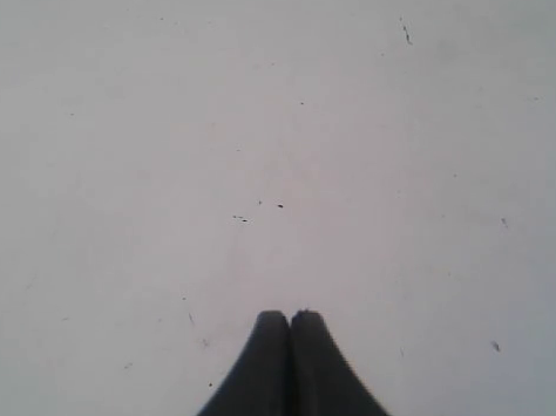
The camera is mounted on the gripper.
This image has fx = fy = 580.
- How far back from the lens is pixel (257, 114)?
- 15.7 inches.
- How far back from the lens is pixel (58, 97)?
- 17.2 inches.
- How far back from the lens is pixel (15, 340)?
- 11.4 inches.
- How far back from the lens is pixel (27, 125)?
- 16.4 inches.
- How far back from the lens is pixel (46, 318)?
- 11.7 inches.
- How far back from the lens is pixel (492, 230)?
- 12.1 inches.
